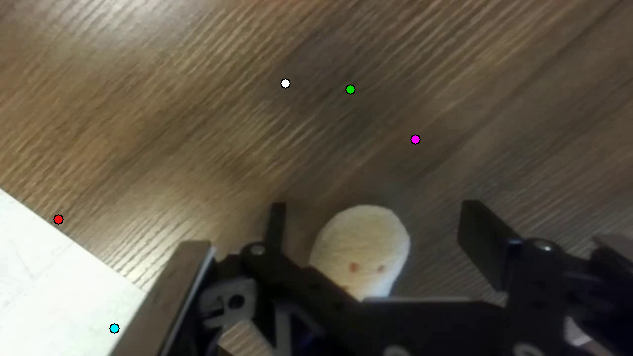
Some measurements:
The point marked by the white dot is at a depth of 14.4 centimeters.
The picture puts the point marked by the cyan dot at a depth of 19.3 centimeters.
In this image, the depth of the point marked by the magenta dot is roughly 15.5 centimeters.
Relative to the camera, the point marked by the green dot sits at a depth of 14.6 centimeters.
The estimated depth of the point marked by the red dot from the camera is 16.5 centimeters.
